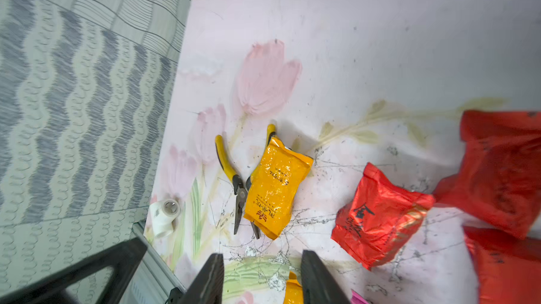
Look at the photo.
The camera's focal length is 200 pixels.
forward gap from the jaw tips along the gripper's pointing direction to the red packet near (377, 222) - 7 cm.
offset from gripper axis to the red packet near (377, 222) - Right by 10 cm and down by 4 cm.
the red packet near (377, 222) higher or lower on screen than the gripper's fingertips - Higher.
